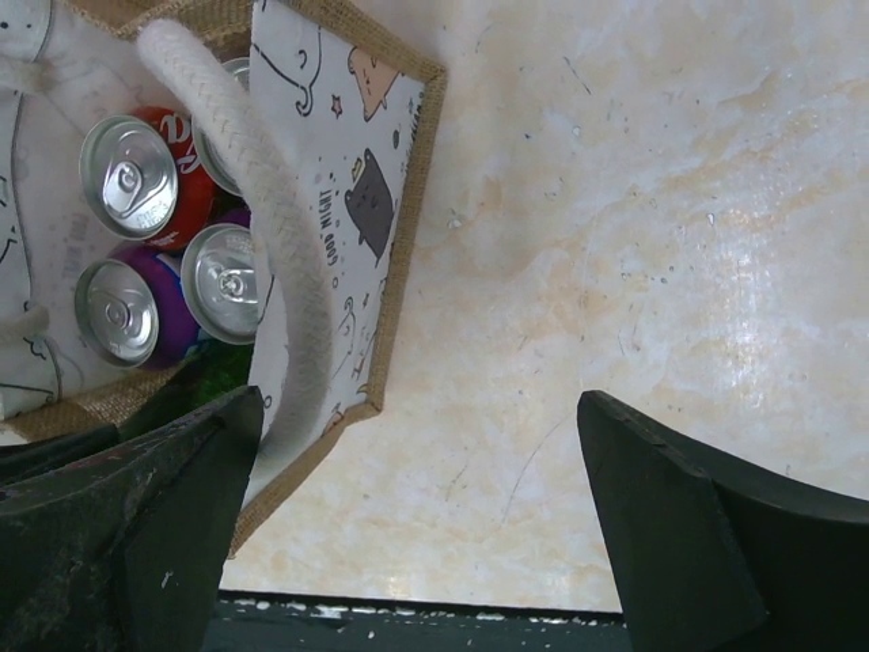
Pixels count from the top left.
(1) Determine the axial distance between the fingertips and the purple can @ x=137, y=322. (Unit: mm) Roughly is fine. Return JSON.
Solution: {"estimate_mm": 85}
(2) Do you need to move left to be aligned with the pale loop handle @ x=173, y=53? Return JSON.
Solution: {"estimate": true}
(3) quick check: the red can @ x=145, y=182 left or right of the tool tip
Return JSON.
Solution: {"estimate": "left"}
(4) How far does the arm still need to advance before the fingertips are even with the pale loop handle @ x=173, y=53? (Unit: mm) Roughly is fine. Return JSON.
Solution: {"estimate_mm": 22}
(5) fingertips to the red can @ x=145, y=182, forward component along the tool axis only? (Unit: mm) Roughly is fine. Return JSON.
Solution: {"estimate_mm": 120}
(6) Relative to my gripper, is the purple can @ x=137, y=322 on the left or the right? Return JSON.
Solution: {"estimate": "left"}
